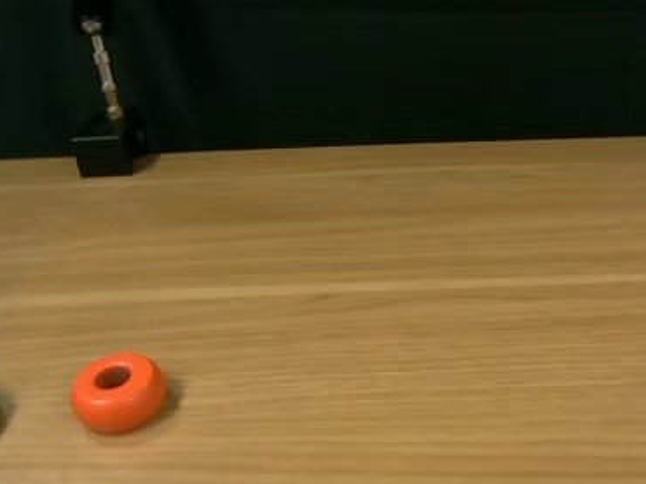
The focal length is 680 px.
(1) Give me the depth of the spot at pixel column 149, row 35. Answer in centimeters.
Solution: 68.6
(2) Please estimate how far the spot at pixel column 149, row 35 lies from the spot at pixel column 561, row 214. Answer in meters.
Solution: 0.434
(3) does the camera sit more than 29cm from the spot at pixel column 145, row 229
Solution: Yes.
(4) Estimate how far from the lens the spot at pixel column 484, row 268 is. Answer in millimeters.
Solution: 425
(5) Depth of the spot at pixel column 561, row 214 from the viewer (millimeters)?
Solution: 479
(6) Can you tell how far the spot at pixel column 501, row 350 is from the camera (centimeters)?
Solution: 35.1
